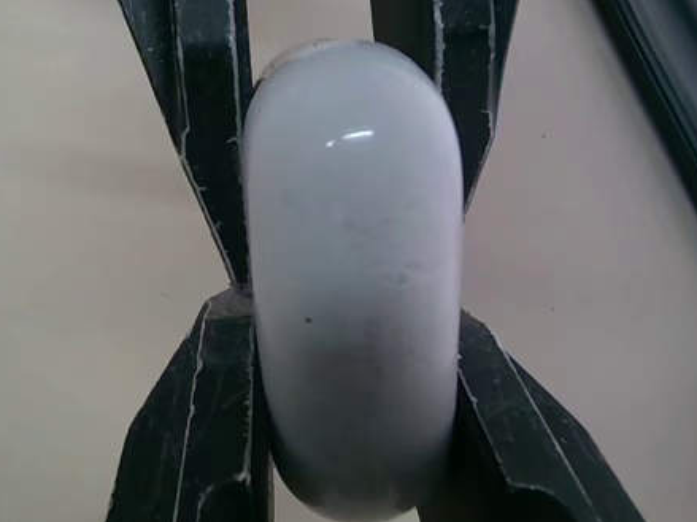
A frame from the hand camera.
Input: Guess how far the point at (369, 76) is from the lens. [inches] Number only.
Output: 2.4
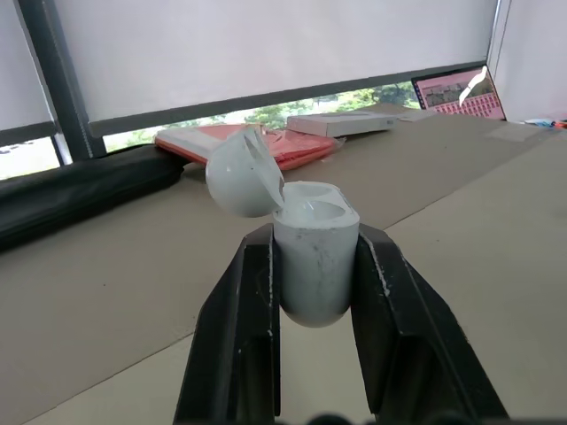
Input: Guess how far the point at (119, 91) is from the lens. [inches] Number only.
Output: 25.0
